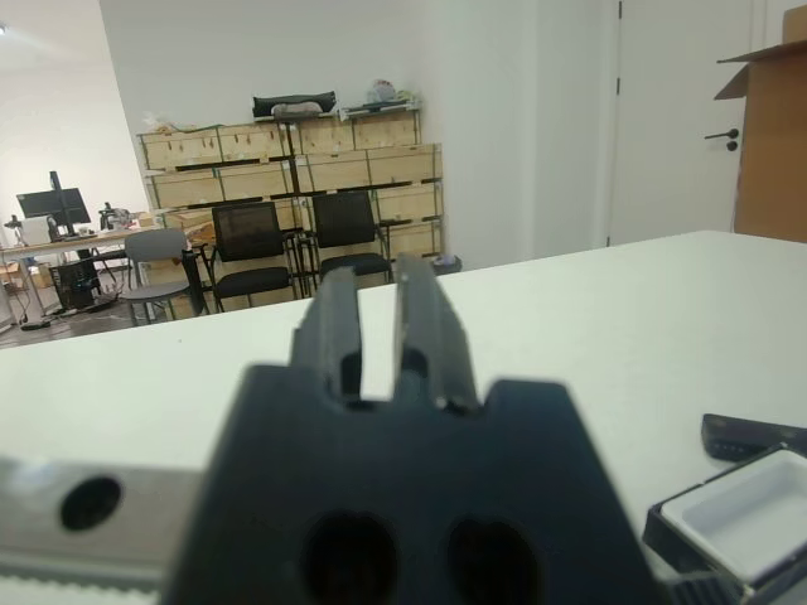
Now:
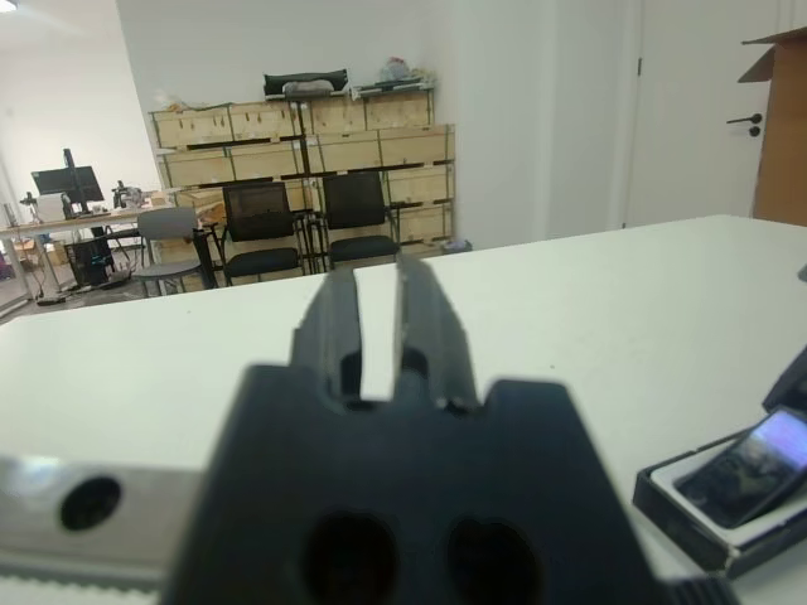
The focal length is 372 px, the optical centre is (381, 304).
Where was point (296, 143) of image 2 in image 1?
[286, 163]
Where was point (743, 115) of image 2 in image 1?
[720, 130]
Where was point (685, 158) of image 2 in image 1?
[665, 173]
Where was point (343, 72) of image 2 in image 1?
[331, 94]
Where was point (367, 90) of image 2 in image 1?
[355, 111]
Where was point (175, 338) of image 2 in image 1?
[165, 368]
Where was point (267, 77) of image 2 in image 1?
[256, 99]
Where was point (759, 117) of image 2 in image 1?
[736, 132]
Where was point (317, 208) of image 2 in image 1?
[307, 227]
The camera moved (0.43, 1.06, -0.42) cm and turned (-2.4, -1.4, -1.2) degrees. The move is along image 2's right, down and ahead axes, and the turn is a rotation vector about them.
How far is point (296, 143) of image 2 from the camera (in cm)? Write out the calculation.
Match in image 1: (286, 163)
Lens distortion: small
With the camera's turn undone = (286, 163) rotated by (2.4, 1.4, 1.2) degrees = (297, 144)
Parallax in x = 297 - 296 = 1 px, too small to triangulate
Depth: about 283.9 cm
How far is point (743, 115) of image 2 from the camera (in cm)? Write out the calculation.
Match in image 1: (720, 130)
Lens distortion: too large to triangulate
Depth: about 173.7 cm
